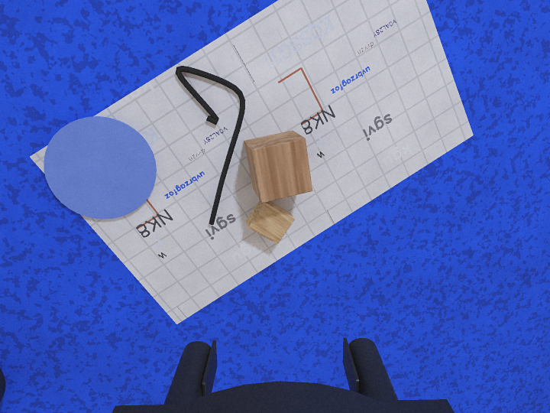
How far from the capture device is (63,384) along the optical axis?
431 millimetres

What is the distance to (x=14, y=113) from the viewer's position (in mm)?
338

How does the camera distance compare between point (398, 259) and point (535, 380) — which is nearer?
point (398, 259)

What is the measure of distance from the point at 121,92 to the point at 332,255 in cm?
26.4

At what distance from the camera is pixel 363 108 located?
1.324ft

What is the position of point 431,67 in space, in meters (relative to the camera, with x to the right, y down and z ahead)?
(0.154, -0.136, 0.405)

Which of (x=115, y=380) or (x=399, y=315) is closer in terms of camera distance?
(x=115, y=380)

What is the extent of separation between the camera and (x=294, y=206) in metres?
0.422

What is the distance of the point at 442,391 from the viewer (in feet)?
1.853

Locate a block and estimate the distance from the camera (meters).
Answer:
(279, 165), 0.358 meters

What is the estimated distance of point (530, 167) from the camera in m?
0.472

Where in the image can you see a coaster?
[100,167]

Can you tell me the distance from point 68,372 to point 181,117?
287 mm

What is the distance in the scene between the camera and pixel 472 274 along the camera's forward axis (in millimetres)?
507

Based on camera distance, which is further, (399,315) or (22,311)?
(399,315)

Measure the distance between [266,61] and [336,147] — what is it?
0.351 ft

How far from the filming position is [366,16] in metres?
0.375

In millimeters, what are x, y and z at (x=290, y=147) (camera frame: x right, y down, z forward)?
(13, -50, 355)

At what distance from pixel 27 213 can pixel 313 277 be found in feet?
0.937
